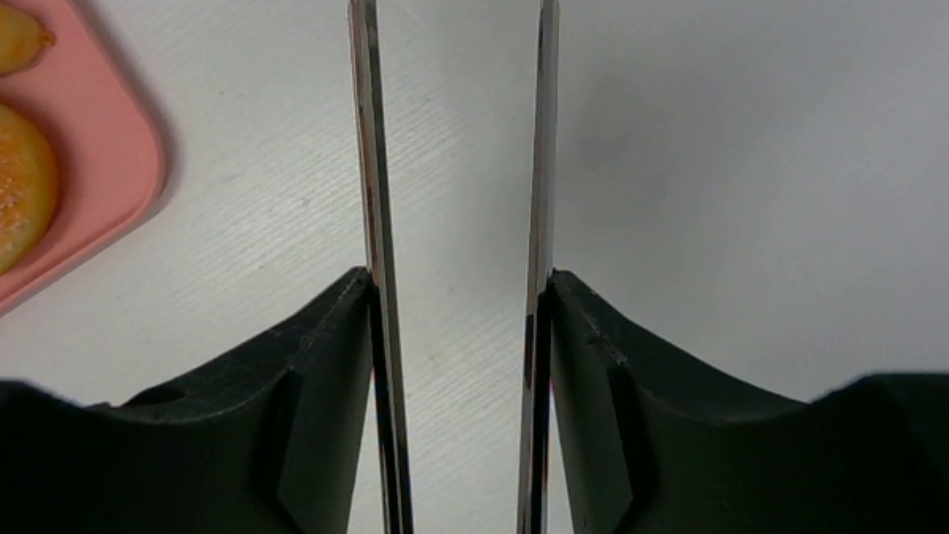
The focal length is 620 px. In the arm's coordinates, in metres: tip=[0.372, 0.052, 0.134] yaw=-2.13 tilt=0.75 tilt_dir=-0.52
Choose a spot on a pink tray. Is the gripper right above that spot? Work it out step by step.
Pink tray: at (109, 157)
Where the gripper would land: (473, 210)
Error right in the image ≈ -0.168 m
Error up in the image ≈ 0.025 m
Image right, in the arm's axes = (cos(yaw), sin(yaw)) = (cos(-2.13), sin(-2.13)) = (-0.531, -0.848)
Image up, in the arm's axes = (-sin(yaw), cos(yaw)) = (0.848, -0.531)
Move = error right * image right + error up * image up = -0.168 * (-0.531, -0.848) + 0.025 * (0.848, -0.531) = (0.110, 0.129) m
Target = tip + move = (0.372, 0.052) + (0.110, 0.129) = (0.482, 0.181) m
Distance to move = sqrt(0.110^2 + 0.129^2) = 0.170 m
Lined up (within 0.02 m)? 0.170 >= 0.02, so no
